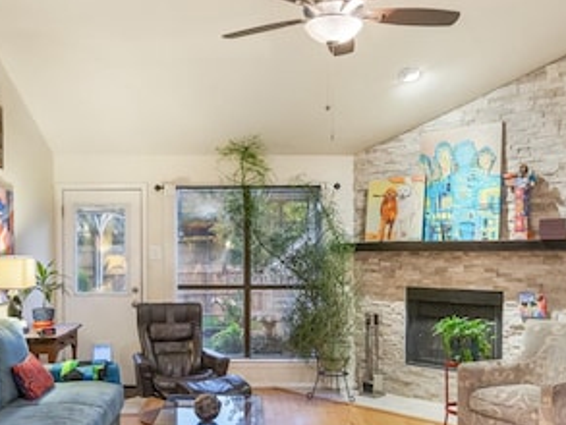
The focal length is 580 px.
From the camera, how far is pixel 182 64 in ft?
15.0

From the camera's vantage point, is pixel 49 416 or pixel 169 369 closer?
pixel 49 416

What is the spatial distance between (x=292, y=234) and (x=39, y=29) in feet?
9.86

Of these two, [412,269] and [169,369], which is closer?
[169,369]

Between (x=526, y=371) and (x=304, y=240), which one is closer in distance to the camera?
(x=526, y=371)

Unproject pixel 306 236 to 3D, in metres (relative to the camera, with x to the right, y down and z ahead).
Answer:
(0.22, 0.26, 5.90)

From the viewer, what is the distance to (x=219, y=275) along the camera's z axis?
597 cm

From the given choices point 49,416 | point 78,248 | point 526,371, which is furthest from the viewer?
point 78,248

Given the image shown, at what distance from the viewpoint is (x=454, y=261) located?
17.3ft

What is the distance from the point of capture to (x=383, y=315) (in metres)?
5.73

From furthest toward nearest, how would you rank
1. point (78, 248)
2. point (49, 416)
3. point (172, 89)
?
point (78, 248)
point (172, 89)
point (49, 416)

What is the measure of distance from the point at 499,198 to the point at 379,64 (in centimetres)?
153

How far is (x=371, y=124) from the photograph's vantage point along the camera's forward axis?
217 inches

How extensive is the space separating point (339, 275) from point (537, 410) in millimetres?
2434

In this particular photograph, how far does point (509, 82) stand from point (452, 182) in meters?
0.93

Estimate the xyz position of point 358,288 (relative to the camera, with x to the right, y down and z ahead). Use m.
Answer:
(0.76, 0.80, 5.91)

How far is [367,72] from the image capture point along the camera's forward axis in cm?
471

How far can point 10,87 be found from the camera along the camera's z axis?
468cm

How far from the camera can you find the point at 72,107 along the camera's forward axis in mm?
5072

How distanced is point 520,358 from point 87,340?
157 inches

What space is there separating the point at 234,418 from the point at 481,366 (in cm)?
183

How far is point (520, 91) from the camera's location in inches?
196

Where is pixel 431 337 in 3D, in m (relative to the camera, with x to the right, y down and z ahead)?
(1.40, 1.20, 5.49)
